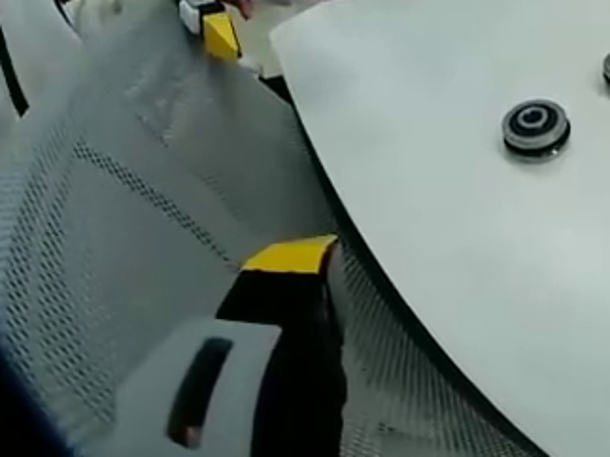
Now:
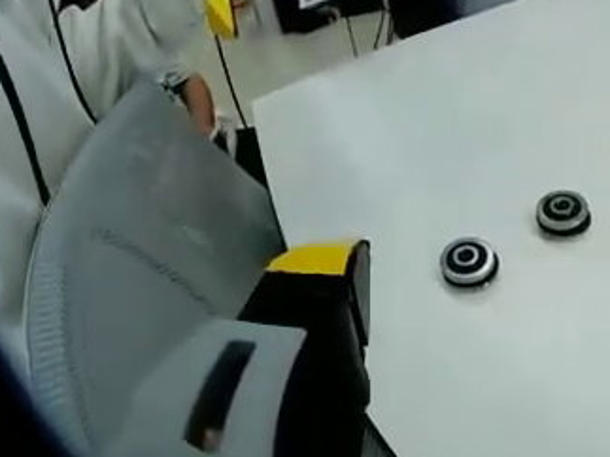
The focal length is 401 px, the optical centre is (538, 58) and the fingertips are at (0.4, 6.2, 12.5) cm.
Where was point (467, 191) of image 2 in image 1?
[518, 68]
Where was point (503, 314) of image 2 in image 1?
[573, 185]
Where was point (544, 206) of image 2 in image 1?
out of view
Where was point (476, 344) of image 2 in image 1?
[544, 223]
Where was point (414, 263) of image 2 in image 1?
[472, 135]
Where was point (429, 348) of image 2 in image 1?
[499, 229]
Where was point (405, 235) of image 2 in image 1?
[455, 113]
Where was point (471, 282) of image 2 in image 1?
[539, 147]
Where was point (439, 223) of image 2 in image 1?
[494, 97]
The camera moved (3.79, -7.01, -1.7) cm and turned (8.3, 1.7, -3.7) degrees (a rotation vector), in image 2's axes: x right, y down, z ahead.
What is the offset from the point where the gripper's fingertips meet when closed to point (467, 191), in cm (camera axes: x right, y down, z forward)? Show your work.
In image 1: (518, 68)
Lens distortion: too large to triangulate
Depth: about 35.8 cm
Right of the camera: about -6.7 cm
Down from the camera: about 12.5 cm
From the fingertips = (right, down, depth) - fingertips = (-6.7, 12.5, 35.8) - (0.4, 6.2, 12.5) = (-7.1, 6.3, 23.3) cm
Between the fingers? no
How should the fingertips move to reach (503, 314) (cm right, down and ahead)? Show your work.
In image 1: (573, 185)
Lens distortion: too large to triangulate
Depth: about 23.5 cm
Right of the camera: about -2.4 cm
Down from the camera: about 17.6 cm
From the fingertips = (right, down, depth) - fingertips = (-2.4, 17.6, 23.5) - (0.4, 6.2, 12.5) = (-2.8, 11.4, 11.0) cm
Between the fingers? no
